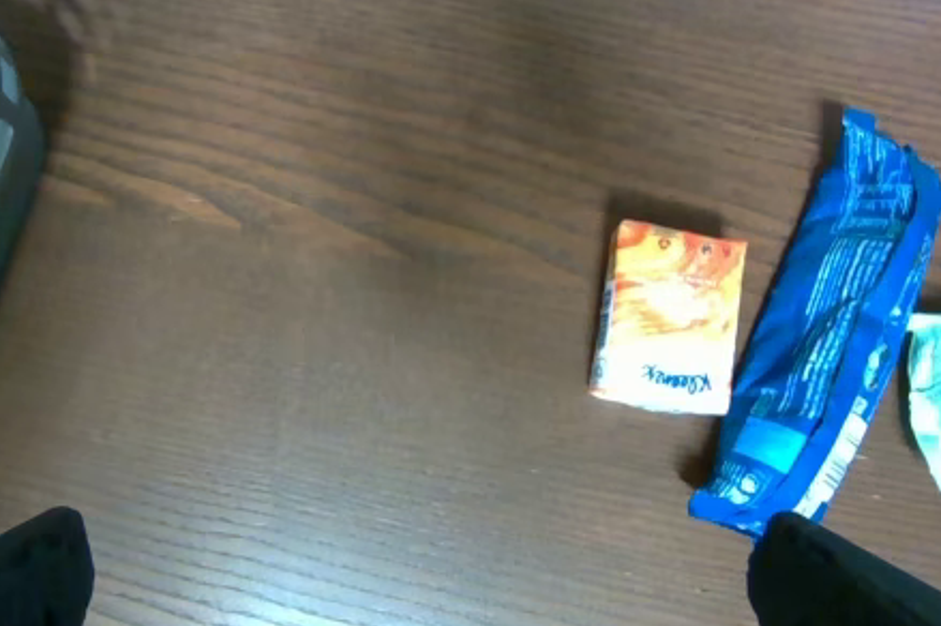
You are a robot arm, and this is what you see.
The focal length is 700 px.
[INFO] the orange packet located at (671, 299) grasp width: 53 mm
[INFO] physical length of the blue packet located at (824, 346): 179 mm
[INFO] camera range to the blue packet located at (824, 346): 284 mm
